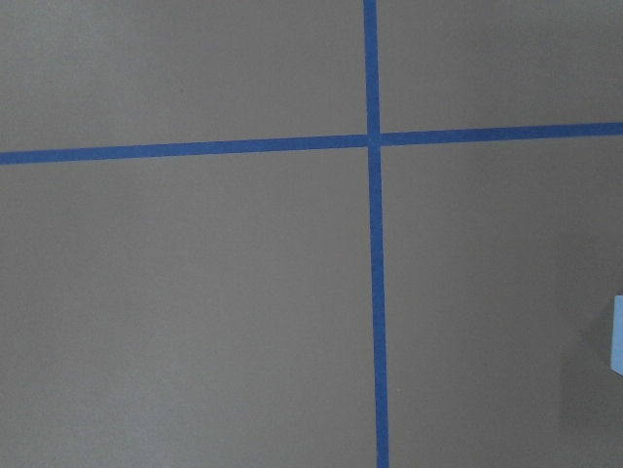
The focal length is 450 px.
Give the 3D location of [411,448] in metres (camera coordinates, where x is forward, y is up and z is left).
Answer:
(0.390, -0.183, -0.086)

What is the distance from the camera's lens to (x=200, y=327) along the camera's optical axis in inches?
15.50

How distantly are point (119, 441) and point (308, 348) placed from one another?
0.617ft

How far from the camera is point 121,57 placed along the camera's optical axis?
387 mm

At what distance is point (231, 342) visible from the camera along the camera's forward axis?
0.39 meters

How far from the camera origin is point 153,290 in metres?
0.39

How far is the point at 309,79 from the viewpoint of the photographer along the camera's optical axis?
1.250 feet

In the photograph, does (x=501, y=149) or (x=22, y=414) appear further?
(x=22, y=414)

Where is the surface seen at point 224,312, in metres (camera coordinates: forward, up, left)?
(0.392, -0.066, 0.076)

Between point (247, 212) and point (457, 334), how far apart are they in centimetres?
20.7

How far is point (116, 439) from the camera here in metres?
0.40

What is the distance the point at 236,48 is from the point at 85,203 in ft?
0.61

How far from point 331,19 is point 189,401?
0.35m

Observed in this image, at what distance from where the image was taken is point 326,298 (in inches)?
15.28

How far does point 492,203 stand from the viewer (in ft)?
1.24

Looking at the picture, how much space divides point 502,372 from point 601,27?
0.30 metres

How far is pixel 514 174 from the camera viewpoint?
0.38 metres

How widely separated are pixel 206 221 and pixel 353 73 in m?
0.18

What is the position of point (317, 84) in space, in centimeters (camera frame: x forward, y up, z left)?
(38.1, 12.8, -0.5)
